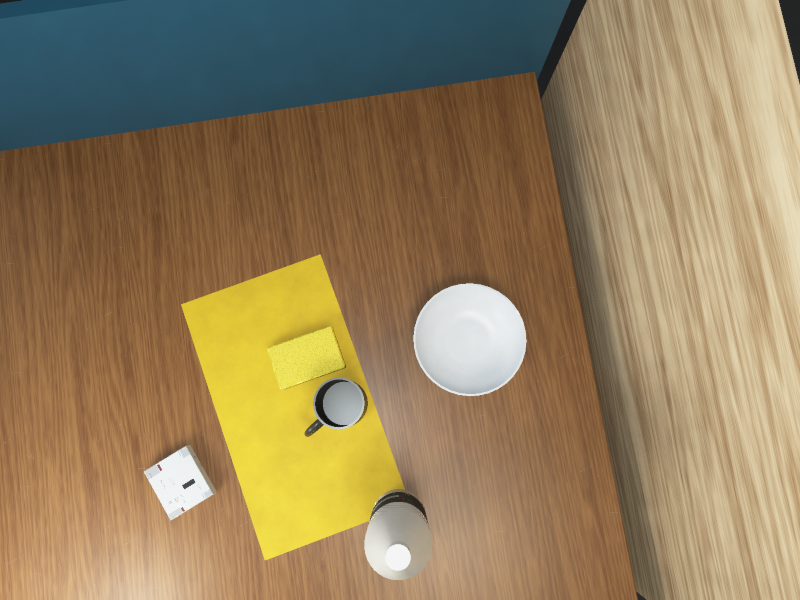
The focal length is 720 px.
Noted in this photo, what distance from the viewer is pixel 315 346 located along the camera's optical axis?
3.860 feet

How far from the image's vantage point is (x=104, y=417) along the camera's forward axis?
118.5 centimetres

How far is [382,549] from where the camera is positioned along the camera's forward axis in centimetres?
88.6

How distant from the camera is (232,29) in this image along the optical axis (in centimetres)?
98.6

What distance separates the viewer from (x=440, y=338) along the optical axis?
119.8 centimetres

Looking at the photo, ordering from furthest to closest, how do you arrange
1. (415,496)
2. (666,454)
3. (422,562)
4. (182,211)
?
(182,211)
(415,496)
(666,454)
(422,562)

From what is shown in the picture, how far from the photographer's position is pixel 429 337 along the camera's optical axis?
3.899ft

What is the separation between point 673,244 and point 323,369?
1.864ft

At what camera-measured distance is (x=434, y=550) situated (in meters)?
1.154

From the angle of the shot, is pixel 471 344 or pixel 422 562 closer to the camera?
pixel 422 562

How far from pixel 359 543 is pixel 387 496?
0.116 metres

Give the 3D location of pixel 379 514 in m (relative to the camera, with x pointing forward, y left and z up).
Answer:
(0.947, 0.027, -0.283)

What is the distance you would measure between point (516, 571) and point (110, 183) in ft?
3.085

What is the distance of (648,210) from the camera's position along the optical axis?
0.981 meters

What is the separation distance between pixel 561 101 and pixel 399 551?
85.8cm

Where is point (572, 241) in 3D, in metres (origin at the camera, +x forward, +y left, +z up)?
(1.384, -0.332, 0.113)

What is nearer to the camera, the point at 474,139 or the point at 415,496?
the point at 415,496
